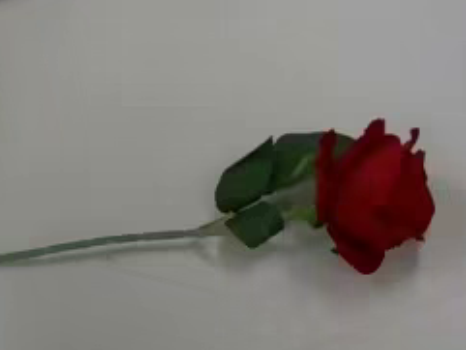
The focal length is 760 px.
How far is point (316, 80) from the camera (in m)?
0.56
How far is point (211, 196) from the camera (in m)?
0.52
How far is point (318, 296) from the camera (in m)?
0.46
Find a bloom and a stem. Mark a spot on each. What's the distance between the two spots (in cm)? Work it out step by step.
Bloom: at (378, 192), depth ≈ 41.8 cm
Stem: at (217, 225), depth ≈ 49.9 cm
Gap across the image ≈ 8.5 cm
Depth gap = 49.9 − 41.8 = 8.1 cm
Straight-line distance = √(gap across the image² + depth gap²) = √(8.5² + 8.1²) = 11.7 cm
